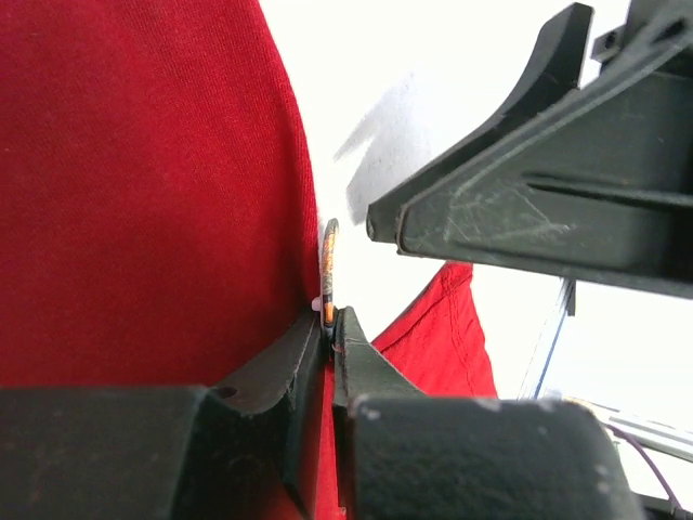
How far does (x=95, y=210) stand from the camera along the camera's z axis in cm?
8.6

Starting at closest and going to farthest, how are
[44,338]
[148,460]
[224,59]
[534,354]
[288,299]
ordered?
[148,460], [44,338], [224,59], [288,299], [534,354]

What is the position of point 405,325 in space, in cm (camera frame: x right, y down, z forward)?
(2.9, 2.9, 20.3)

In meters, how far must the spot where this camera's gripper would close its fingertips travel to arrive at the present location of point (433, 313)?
0.091

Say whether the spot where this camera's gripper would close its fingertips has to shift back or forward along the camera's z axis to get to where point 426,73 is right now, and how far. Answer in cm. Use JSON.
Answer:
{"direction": "forward", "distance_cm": 4.0}

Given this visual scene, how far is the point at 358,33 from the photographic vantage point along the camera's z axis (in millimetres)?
148

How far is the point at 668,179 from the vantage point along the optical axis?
0.111 m

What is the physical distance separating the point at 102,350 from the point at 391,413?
0.083 metres

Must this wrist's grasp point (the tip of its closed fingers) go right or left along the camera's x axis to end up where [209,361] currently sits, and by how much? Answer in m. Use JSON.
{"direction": "left", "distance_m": 0.032}

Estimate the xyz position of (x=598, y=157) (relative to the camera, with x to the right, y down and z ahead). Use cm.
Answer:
(6.5, -2.7, 10.8)

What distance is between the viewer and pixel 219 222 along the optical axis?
110 mm

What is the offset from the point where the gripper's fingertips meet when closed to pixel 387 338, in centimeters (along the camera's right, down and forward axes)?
(2.4, 1.6, 4.1)

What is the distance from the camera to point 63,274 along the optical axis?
0.274ft

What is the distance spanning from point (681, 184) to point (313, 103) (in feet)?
0.348

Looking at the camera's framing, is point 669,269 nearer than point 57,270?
No

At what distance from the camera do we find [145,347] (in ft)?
0.331

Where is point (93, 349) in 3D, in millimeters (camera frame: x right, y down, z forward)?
(-54, 18, 91)

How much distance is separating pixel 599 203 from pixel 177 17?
0.111 m

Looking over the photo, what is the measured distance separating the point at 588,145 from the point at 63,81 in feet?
0.387

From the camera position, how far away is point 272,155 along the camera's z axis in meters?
0.119

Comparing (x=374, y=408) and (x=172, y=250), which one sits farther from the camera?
(x=172, y=250)

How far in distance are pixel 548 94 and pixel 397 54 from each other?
60mm

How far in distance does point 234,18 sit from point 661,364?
71.1 centimetres

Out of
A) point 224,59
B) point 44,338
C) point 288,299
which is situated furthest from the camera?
point 288,299

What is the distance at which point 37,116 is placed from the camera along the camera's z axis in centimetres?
7.5

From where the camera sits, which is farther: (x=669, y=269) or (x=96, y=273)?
(x=669, y=269)

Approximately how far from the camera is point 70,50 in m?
0.077
